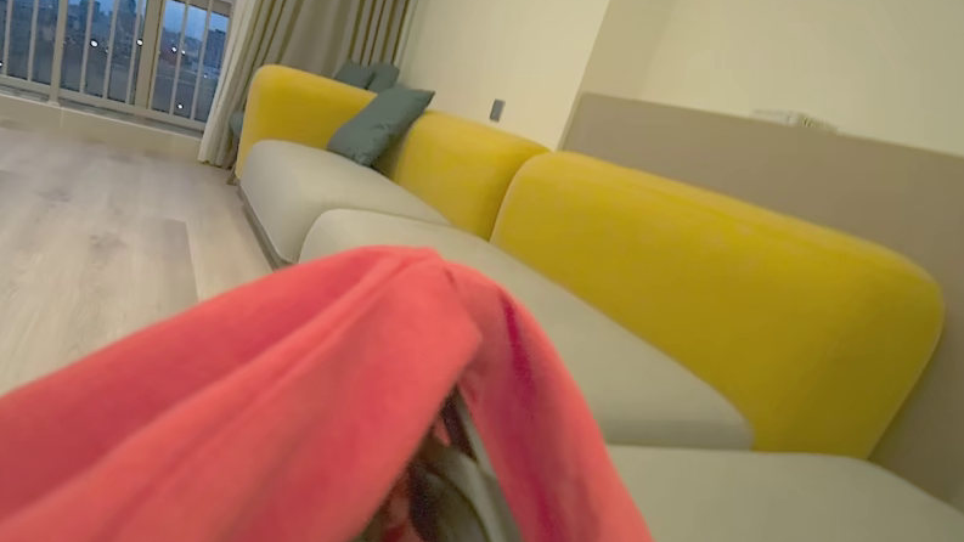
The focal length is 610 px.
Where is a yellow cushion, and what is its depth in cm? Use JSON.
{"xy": [795, 314], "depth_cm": 108.7}
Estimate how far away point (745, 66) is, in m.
2.084
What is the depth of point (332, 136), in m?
3.076
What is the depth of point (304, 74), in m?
3.003
